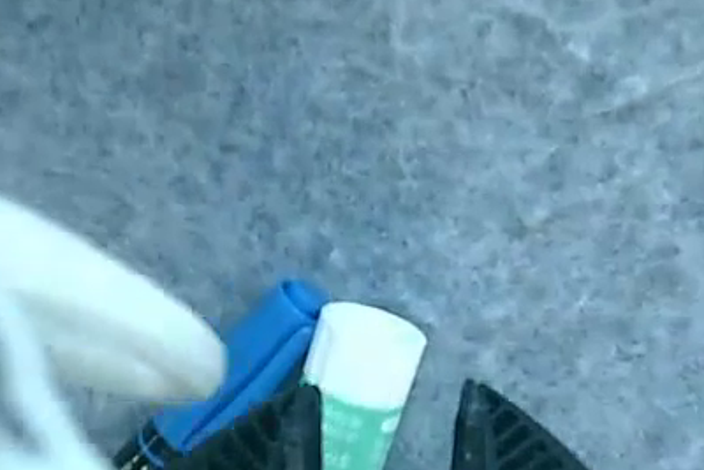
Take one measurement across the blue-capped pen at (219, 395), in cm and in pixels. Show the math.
Actual size ~ 5.0 cm
Opposite edges: (148, 467), (323, 292)
Apparent size = sqrt((323 - 148)**2 + (467 - 292)**2) = 247 px
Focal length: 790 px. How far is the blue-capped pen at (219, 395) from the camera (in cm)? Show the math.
Distance = focal length * actual size / apparent size = 790 * 5.0 / 247 = 16.0 cm
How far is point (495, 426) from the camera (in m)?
0.118
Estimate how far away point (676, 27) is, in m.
0.136
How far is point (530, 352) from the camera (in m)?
0.149
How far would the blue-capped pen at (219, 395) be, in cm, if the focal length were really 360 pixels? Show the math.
Distance = focal length * actual size / apparent size = 360 * 5.0 / 247 = 7.3 cm
